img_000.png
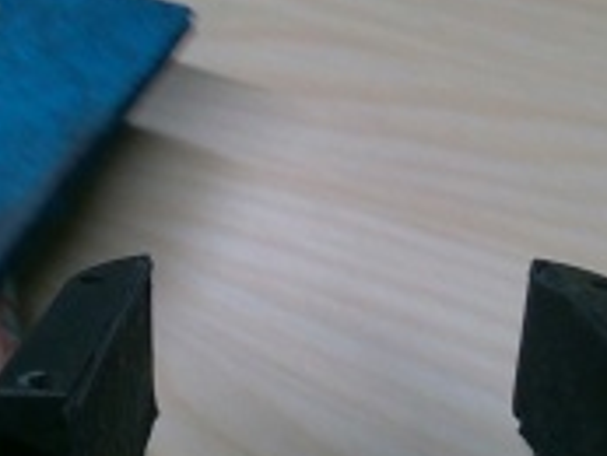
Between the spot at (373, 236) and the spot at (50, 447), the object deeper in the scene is the spot at (373, 236).
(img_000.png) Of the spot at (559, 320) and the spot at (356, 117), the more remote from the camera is the spot at (356, 117).
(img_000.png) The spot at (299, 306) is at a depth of 178 mm.
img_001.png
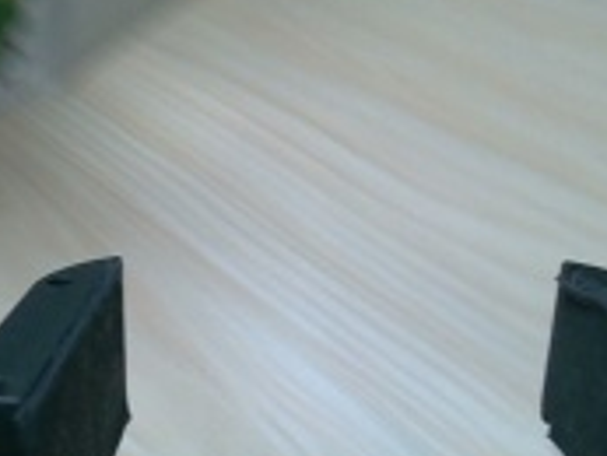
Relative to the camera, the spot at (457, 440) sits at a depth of 206 mm.
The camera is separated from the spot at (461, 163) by 289 mm.
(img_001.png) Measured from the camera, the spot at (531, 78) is 328 mm away.
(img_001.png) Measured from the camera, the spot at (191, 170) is 291 mm away.
